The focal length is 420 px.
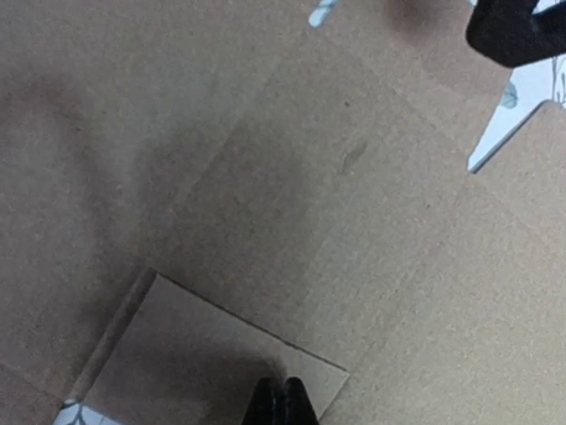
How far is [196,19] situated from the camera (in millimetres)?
87

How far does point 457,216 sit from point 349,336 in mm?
45

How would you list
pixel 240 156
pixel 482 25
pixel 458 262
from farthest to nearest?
1. pixel 458 262
2. pixel 240 156
3. pixel 482 25

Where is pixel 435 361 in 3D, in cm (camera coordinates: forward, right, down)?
(11.6, 4.5, 4.5)

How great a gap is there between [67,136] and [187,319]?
0.160 feet

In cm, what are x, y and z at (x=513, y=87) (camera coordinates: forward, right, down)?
(11.4, 7.2, -3.8)

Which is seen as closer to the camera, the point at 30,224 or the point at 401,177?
the point at 30,224

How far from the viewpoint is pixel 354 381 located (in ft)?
0.357

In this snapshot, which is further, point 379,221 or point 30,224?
point 379,221

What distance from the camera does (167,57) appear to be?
0.086 metres

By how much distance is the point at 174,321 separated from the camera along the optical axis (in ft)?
0.306

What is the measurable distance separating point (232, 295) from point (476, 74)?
0.091 metres

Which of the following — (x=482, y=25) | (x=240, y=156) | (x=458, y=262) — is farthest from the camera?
(x=458, y=262)

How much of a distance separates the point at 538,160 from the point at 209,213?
10.5 centimetres

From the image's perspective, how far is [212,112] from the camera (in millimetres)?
90

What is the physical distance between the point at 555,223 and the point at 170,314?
0.126m

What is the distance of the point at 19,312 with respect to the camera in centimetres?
8.3

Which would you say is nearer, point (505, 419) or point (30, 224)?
point (30, 224)

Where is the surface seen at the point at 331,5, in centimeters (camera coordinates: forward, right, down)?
(9.5, 1.2, -5.1)

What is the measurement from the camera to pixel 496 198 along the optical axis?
116 mm

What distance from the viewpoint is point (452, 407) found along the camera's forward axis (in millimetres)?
121

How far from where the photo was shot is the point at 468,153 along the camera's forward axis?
11.1 cm
